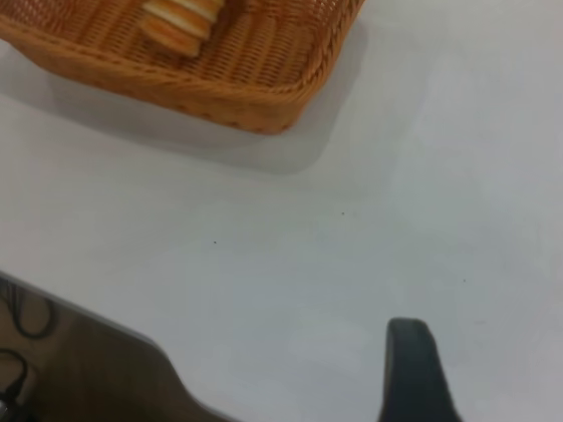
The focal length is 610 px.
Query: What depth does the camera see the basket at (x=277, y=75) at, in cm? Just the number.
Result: 53.3
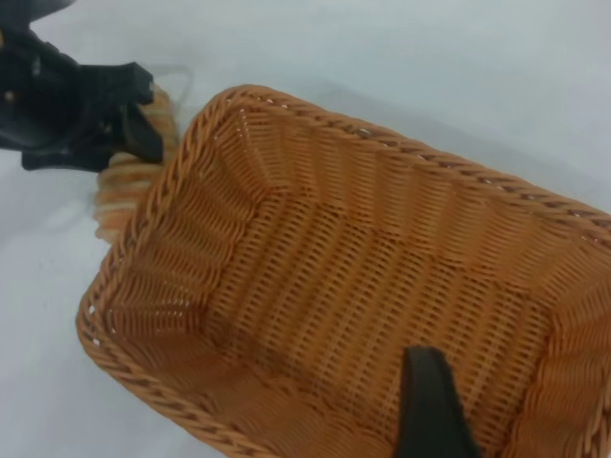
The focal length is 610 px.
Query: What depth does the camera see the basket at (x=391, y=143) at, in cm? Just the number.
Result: 36.6
